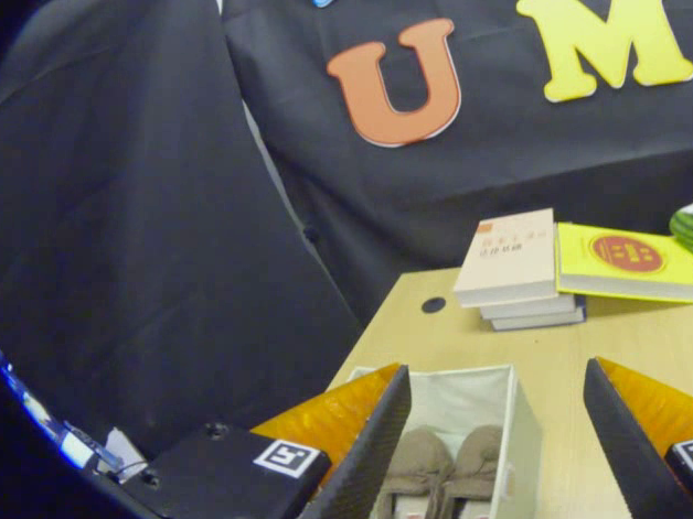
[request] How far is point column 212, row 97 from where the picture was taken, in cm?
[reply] roughly 88.4 cm
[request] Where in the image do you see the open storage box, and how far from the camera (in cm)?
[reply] column 515, row 474, 22.8 cm
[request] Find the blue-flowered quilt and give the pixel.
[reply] no blue-flowered quilt in this image
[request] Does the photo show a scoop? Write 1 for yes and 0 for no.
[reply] 0
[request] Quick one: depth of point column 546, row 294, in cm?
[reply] roughly 47.5 cm
